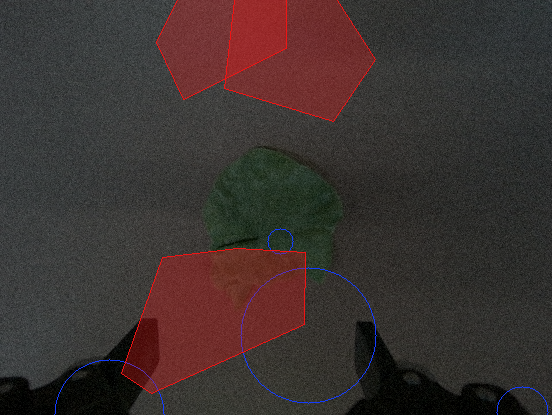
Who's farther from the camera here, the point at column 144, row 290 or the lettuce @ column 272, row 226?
The point at column 144, row 290
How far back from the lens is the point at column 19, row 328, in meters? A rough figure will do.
0.36 meters
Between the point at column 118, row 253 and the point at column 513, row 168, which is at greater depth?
The point at column 118, row 253
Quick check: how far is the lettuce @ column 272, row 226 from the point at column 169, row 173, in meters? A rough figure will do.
0.08 meters
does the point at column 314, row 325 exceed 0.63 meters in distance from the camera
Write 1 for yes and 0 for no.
0
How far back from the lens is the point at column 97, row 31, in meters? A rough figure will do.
0.20 meters
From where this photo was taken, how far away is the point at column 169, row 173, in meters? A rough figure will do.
0.24 meters
